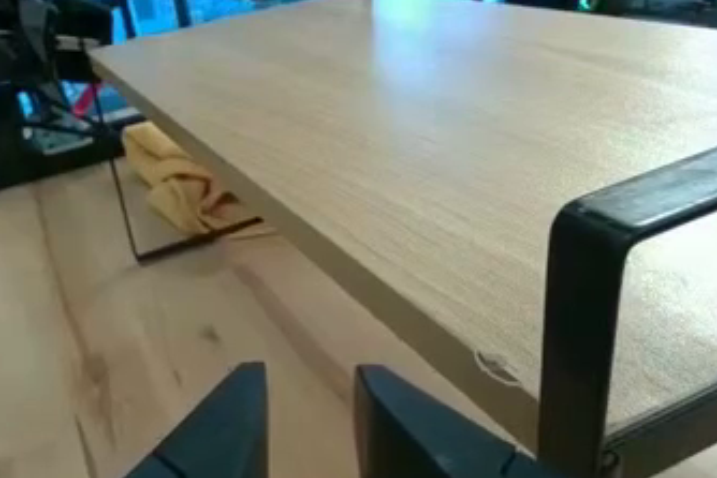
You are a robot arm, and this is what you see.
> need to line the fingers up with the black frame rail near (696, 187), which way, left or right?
right
